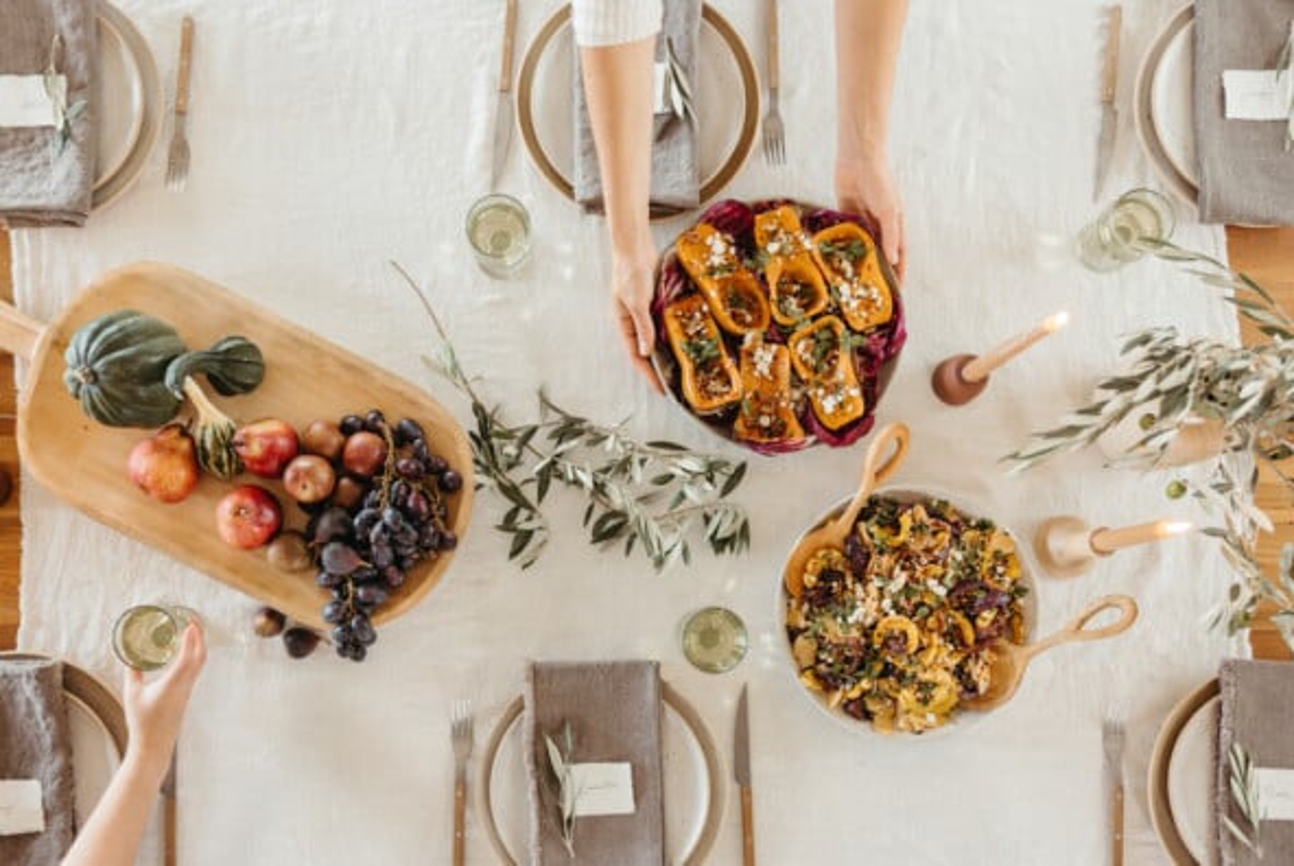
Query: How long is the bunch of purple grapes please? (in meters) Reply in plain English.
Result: Around 0.25m long.
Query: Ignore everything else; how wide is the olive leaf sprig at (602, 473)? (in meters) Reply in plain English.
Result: Somewhere near 0.18m.
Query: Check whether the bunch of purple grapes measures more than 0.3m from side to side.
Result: No.
